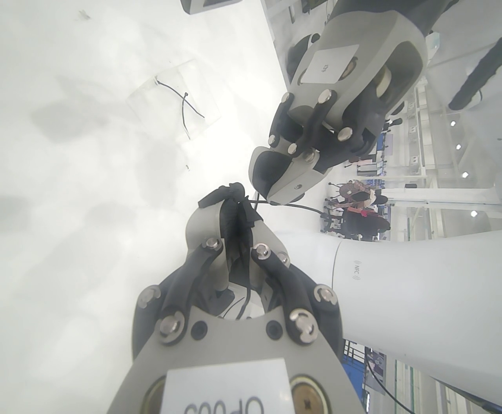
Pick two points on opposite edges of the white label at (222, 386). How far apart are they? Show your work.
True size ≈ 3.5 cm
Edge pixels: (165, 386), (289, 386)
Size in the image = 289 − 165 = 124 px
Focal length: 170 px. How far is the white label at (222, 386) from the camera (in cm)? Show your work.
Depth = focal length × true size / size in the image = 170 × 3.5 / 124 = 4.8 cm
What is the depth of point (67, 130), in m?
0.198
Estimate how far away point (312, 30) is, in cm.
267.0
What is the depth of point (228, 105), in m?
0.397
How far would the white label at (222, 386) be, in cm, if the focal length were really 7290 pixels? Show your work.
Depth = focal length × true size / size in the image = 7290 × 3.5 / 124 = 205.8 cm
